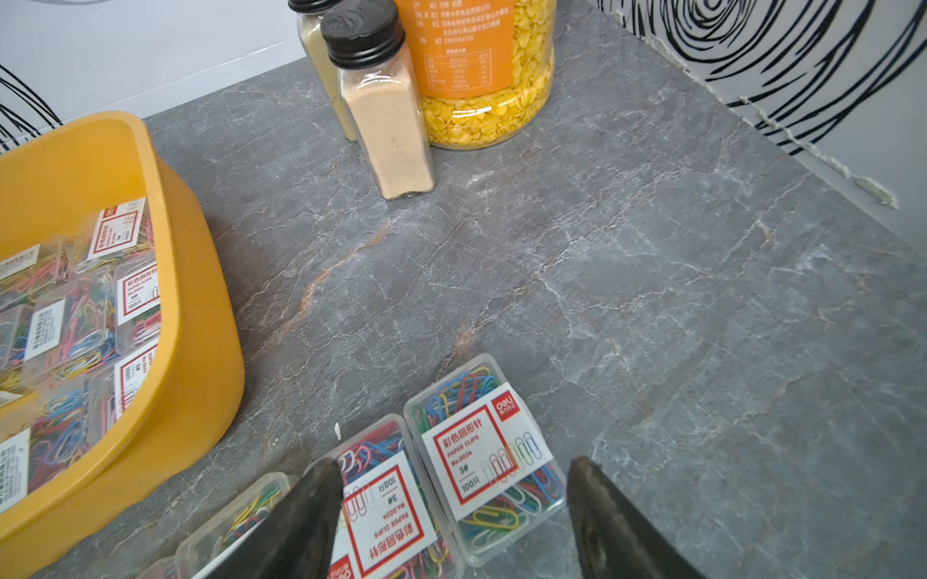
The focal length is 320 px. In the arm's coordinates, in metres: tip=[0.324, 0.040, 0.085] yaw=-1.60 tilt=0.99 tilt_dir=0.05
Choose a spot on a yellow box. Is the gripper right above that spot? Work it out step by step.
Yellow box: pixel (94, 165)
Where the gripper would land: (471, 479)
Error right in the picture ≈ -0.270 m
Error up in the picture ≈ 0.186 m
Picture right, in the arm's axes = (cos(yaw), sin(yaw)) = (cos(-1.60), sin(-1.60)) = (-0.029, -1.000)
Picture up, in the arm's axes = (-sin(yaw), cos(yaw)) = (1.000, -0.029)
Move = error right × picture right + error up × picture up = -0.270 × (-0.029, -1.000) + 0.186 × (1.000, -0.029) = (0.194, 0.265) m
New position = tip + move = (0.324, 0.040) + (0.194, 0.265) = (0.518, 0.305) m
Distance to move = √(0.194² + 0.265²) = 0.328 m
Lined up (within 0.02 m)? 0.328 ≥ 0.02, so no
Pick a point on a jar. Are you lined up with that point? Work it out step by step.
Jar: pixel (484, 95)
Where the gripper would land: (471, 479)
Error right in the picture ≈ 0.016 m
Error up in the picture ≈ 0.216 m
Picture right, in the arm's axes = (cos(yaw), sin(yaw)) = (cos(-1.60), sin(-1.60)) = (-0.029, -1.000)
Picture up, in the arm's axes = (-sin(yaw), cos(yaw)) = (1.000, -0.029)
Move = error right × picture right + error up × picture up = 0.016 × (-0.029, -1.000) + 0.216 × (1.000, -0.029) = (0.216, -0.022) m
New position = tip + move = (0.324, 0.040) + (0.216, -0.022) = (0.540, 0.018) m
Distance to move = √(0.216² + (-0.022)²) = 0.217 m
Lined up (within 0.02 m)? 0.217 ≥ 0.02, so no
